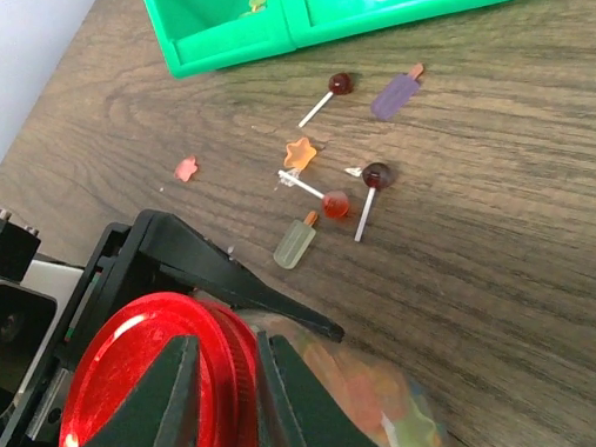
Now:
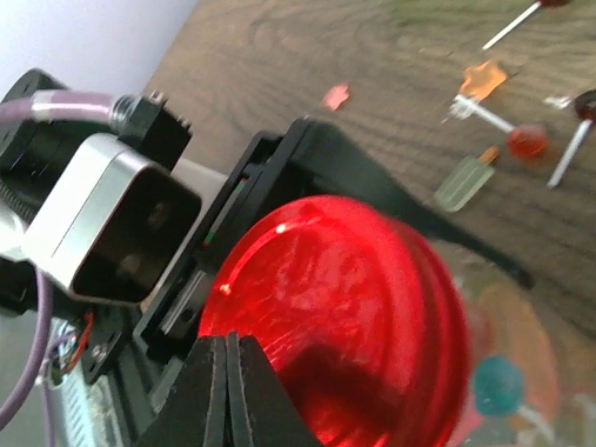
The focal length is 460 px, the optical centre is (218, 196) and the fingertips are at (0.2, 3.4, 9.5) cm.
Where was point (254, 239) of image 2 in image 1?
[104, 339]
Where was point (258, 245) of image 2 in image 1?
[107, 344]
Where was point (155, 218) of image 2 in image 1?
[9, 329]
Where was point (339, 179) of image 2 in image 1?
[181, 265]
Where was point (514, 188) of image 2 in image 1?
[331, 245]
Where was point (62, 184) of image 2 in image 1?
out of view
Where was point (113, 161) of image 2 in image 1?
out of view
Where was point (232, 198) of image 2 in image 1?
[88, 290]
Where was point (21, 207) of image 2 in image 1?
out of view
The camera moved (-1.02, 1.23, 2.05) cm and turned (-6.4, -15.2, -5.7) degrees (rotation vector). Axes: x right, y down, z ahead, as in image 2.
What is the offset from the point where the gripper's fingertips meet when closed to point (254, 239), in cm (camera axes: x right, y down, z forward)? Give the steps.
Same point in image 1: (104, 339)
Lens distortion: small
Corrected for the turn = (104, 339) rotated by (6.4, 15.2, 5.7) degrees = (219, 275)
Parallax in y = 275 - 239 = 36 px
Pixels from centre = 275 - 196 = 79 px
Depth = (focal length · move down - pixels from centre · move ahead) / parallax = (460 · 1.23 - 79 · 2.05) / 36 = (565.8 - 161.95) / 36 = 403.85 / 36 = 11.2 cm
Right of the camera = (x - centre x) · depth / focal length = (254 - 218) · 11.2 / 460 = 0.9 cm
Down from the camera = (y - centre y) · depth / focal length = (239 - 196) · 11.2 / 460 = 1.0 cm
From the fingertips = (right, down, depth) - fingertips = (0.9, 1.0, 11.2) - (0.2, 3.4, 9.5) = (0.7, -2.4, 1.7) cm
Between the fingers? no
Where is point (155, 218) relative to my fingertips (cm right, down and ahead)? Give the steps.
Same point in image 1: (9, 329)
Lens distortion: small
Corrected for the turn = (9, 329) rotated by (6.4, 15.2, 5.7) degrees = (138, 253)
Parallax in y = 253 - 218 = 35 px
Pixels from centre = 253 - 196 = 57 px
Depth = (focal length · move down - pixels from centre · move ahead) / parallax = (460 · 1.23 - 57 · 2.05) / 35 = (565.8 - 116.85) / 35 = 448.95 / 35 = 12.8 cm
Right of the camera = (x - centre x) · depth / focal length = (155 - 218) · 12.8 / 460 = -1.8 cm
Down from the camera = (y - centre y) · depth / focal length = (218 - 196) · 12.8 / 460 = 0.6 cm
From the fingertips = (right, down, depth) - fingertips = (-1.8, 0.6, 12.8) - (0.2, 3.4, 9.5) = (-2.0, -2.8, 3.3) cm
Between the fingers? no
